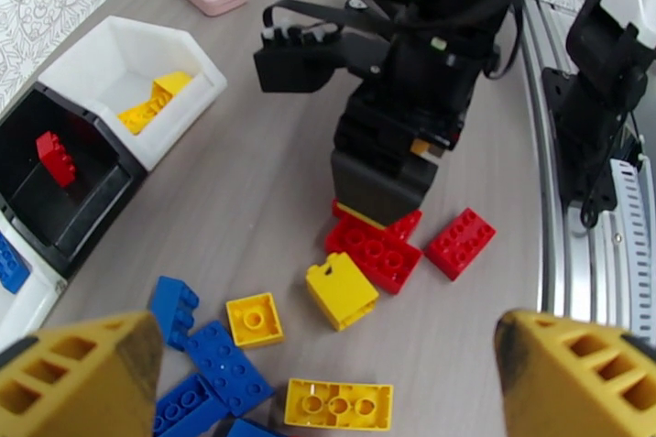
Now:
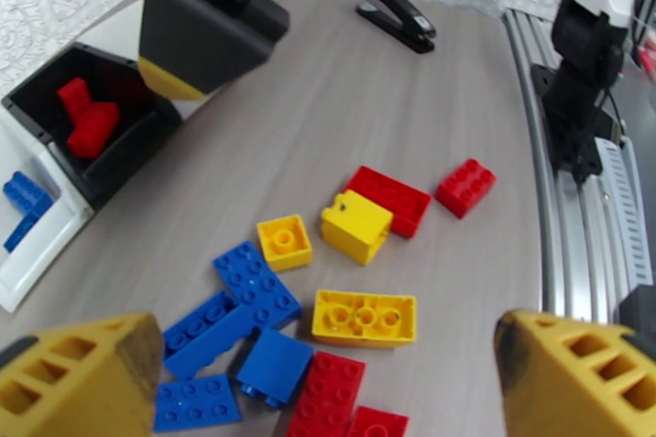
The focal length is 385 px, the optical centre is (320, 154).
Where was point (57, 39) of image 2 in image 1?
[32, 59]
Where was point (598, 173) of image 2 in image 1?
[612, 208]
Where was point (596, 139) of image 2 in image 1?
[612, 162]
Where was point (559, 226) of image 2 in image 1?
[563, 280]
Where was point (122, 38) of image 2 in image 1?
[87, 68]
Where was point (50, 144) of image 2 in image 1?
[14, 220]
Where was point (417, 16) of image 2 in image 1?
hidden
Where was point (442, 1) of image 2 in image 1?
out of view
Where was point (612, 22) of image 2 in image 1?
[640, 38]
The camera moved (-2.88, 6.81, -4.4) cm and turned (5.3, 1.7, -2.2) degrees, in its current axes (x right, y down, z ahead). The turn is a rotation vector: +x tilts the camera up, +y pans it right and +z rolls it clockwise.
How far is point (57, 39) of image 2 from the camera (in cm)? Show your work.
Same point in image 1: (32, 59)
Lens distortion: too large to triangulate
Estimated depth ≈ 52.0 cm
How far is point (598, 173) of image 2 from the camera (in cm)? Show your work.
Same point in image 1: (612, 208)
Lens distortion: too large to triangulate
Estimated depth ≈ 32.4 cm
